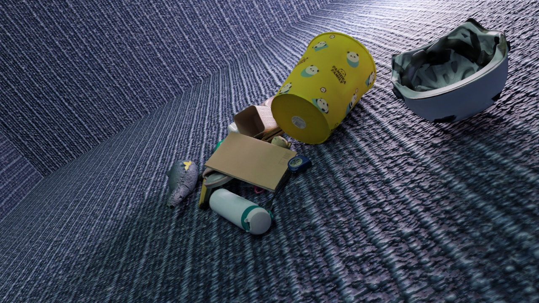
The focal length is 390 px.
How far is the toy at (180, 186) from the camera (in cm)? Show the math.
Edge pixels: (177, 160), (177, 205)
True size across the line of sight: about 14.9 cm
Size in pixels = 205 - 160 = 45 px
Distance = focal length * true size / size in pixels = 390 * 14.9 / 45 = 129.1 cm
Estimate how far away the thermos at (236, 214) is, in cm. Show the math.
Edge pixels: (211, 195), (269, 228)
True size across the line of sight: about 16.0 cm
Size in pixels = sqrt((269 - 211)^2 + (228 - 195)^2) = 67 px
Distance = focal length * true size / size in pixels = 390 * 16.0 / 67 = 93.1 cm
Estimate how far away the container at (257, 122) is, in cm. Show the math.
Edge pixels: (239, 132), (272, 116)
True size across the line of sight: about 11.7 cm
Size in pixels = sqrt((272 - 239)^2 + (132 - 116)^2) = 37 px
Distance = focal length * true size / size in pixels = 390 * 11.7 / 37 = 123.3 cm
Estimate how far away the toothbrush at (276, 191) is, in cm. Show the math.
Edge pixels: (290, 170), (266, 210)
True size across the line of sight: about 11.5 cm
Size in pixels = sqrt((290 - 266)^2 + (210 - 170)^2) = 47 px
Distance = focal length * true size / size in pixels = 390 * 11.5 / 47 = 95.4 cm
